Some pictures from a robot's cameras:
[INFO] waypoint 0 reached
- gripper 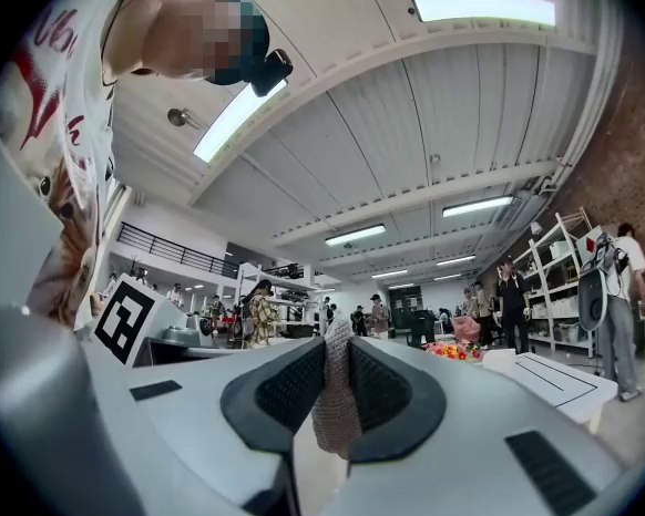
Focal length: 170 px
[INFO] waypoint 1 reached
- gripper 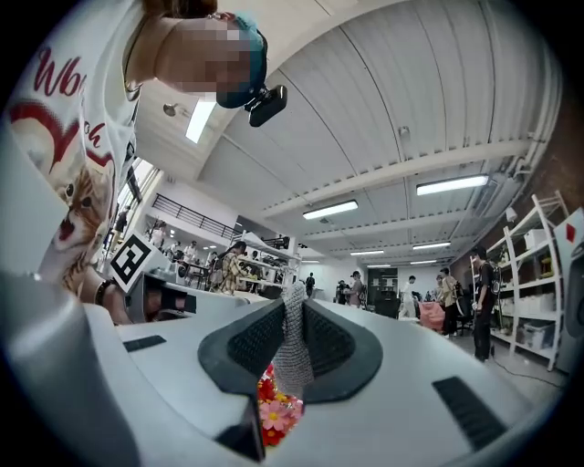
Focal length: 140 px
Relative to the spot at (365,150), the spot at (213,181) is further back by 3.9ft.
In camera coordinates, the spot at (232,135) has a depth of 5.9ft.
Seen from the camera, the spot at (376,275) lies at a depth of 17.0ft.
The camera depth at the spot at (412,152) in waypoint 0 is 5.7ft.
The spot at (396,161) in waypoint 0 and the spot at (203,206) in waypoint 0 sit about 11.2ft from each other.
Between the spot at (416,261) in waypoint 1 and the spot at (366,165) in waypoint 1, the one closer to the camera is the spot at (366,165) in waypoint 1.
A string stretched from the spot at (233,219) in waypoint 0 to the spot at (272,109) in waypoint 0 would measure 8.4ft.
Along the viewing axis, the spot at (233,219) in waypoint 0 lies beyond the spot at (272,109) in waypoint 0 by 6.7ft.
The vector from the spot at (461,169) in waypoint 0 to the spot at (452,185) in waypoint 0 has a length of 0.9ft.
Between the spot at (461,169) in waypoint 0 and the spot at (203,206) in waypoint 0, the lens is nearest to the spot at (461,169) in waypoint 0.
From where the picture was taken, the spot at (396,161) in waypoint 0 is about 6.3ft away.
